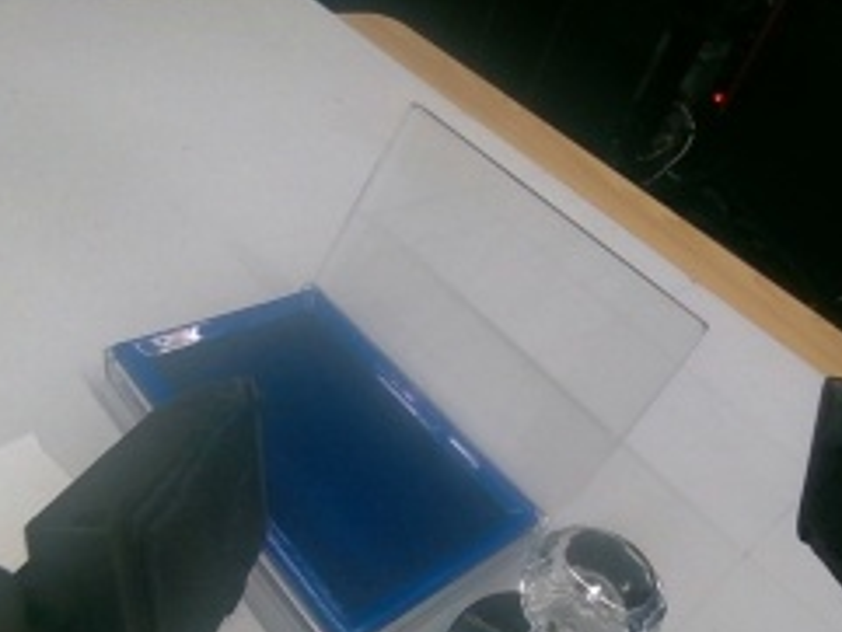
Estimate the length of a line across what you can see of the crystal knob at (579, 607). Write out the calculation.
Actual size ≈ 3.2 cm
Endpoints: (522, 607), (665, 607)
Apparent size = 665 − 522 = 143 px
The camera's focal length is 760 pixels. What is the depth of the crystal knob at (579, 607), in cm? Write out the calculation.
Depth = focal length × actual size / apparent size = 760 × 3.2 / 143 = 17.0 cm
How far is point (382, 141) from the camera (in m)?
0.45
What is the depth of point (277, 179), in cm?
38.5
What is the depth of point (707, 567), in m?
0.28
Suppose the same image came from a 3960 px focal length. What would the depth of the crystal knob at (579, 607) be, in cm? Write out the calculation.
Depth = focal length × actual size / apparent size = 3960 × 3.2 / 143 = 88.6 cm
